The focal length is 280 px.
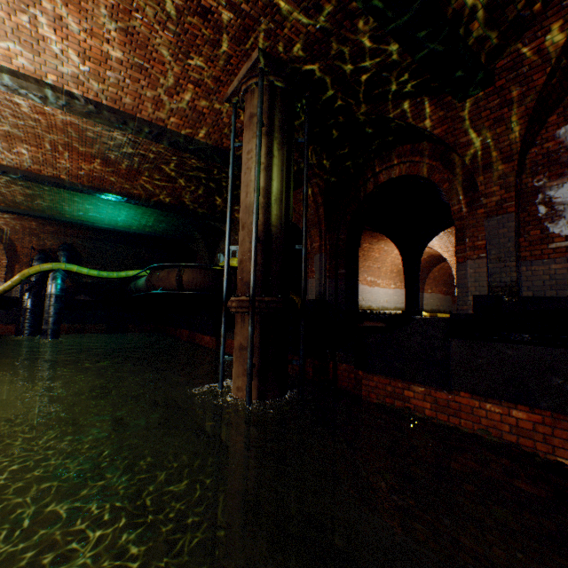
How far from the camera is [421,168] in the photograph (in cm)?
703

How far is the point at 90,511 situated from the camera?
310 inches

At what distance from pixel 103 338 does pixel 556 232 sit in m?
19.2

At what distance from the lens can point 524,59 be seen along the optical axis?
14.7ft

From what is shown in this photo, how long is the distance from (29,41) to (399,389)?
8.30 meters

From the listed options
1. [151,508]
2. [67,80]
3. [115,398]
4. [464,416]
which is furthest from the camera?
[115,398]

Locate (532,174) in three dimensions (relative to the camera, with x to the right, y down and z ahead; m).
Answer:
(4.58, -2.02, 5.23)

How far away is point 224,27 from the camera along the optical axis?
4.51 meters

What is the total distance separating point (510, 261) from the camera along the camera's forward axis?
5.24m

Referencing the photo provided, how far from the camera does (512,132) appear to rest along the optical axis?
5105mm

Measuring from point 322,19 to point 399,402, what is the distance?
19.5ft

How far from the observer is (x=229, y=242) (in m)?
5.62

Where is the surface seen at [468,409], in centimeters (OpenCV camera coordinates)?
(246, 168, 380)

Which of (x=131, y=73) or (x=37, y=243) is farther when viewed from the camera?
(x=37, y=243)

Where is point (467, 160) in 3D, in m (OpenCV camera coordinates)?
(3.71, -2.51, 5.75)

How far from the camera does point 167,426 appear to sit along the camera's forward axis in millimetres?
12211

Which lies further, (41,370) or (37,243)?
(37,243)

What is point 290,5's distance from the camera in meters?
4.01

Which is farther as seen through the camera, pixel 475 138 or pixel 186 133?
pixel 186 133

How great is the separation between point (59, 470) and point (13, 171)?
9.83 m

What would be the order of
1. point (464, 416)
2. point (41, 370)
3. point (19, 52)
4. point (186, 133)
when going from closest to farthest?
point (464, 416)
point (19, 52)
point (186, 133)
point (41, 370)

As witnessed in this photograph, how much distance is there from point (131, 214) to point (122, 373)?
30.6ft

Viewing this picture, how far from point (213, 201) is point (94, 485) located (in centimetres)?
1046
